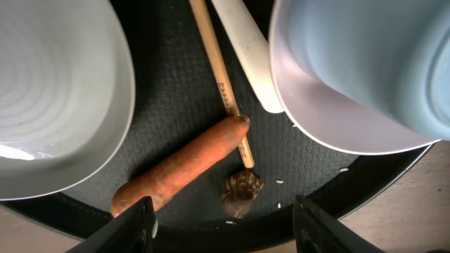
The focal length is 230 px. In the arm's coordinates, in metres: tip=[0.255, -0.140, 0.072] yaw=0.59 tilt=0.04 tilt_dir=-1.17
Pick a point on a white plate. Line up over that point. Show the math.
White plate: at (349, 128)
Spot straight below the gripper: (225, 137)
Error right in the picture ≈ 0.067 m
Error up in the picture ≈ 0.015 m
Picture right, in the arm's axes = (cos(yaw), sin(yaw)) = (cos(0.59), sin(0.59)) = (0.831, 0.556)
Picture up, in the arm's axes = (-sin(yaw), cos(yaw)) = (-0.556, 0.831)
Move = error right × picture right + error up × picture up = 0.067 × (0.831, 0.556) + 0.015 × (-0.556, 0.831) = (0.047, 0.050) m
Target = tip + move = (0.255, -0.140) + (0.047, 0.050) = (0.302, -0.090) m
Length of the move = √(0.047² + 0.050²) = 0.069 m
Lined up before moving (within 0.02 m)? 0.069 ≥ 0.02, so no
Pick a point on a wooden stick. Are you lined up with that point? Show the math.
Wooden stick: at (233, 112)
Spot straight below the gripper: (225, 137)
Error right in the picture ≈ 0.005 m
Error up in the picture ≈ 0.010 m
Picture right, in the arm's axes = (cos(yaw), sin(yaw)) = (cos(0.59), sin(0.59)) = (0.831, 0.556)
Picture up, in the arm's axes = (-sin(yaw), cos(yaw)) = (-0.556, 0.831)
Move = error right × picture right + error up × picture up = 0.005 × (0.831, 0.556) + 0.010 × (-0.556, 0.831) = (-0.001, 0.011) m
Target = tip + move = (0.255, -0.140) + (-0.001, 0.011) = (0.254, -0.129) m
Length of the move = √((-0.001)² + 0.011²) = 0.011 m
Lined up (within 0.02 m)? 0.011 < 0.02, so yes
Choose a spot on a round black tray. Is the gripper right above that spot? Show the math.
Round black tray: at (178, 102)
Spot straight below the gripper: (225, 137)
Error right in the picture ≈ -0.033 m
Error up in the picture ≈ 0.014 m
Picture right, in the arm's axes = (cos(yaw), sin(yaw)) = (cos(0.59), sin(0.59)) = (0.831, 0.556)
Picture up, in the arm's axes = (-sin(yaw), cos(yaw)) = (-0.556, 0.831)
Move = error right × picture right + error up × picture up = -0.033 × (0.831, 0.556) + 0.014 × (-0.556, 0.831) = (-0.035, -0.007) m
Target = tip + move = (0.255, -0.140) + (-0.035, -0.007) = (0.220, -0.147) m
Length of the move = √((-0.035)² + (-0.007)²) = 0.036 m
Lined up (within 0.02 m)? 0.036 ≥ 0.02, so no
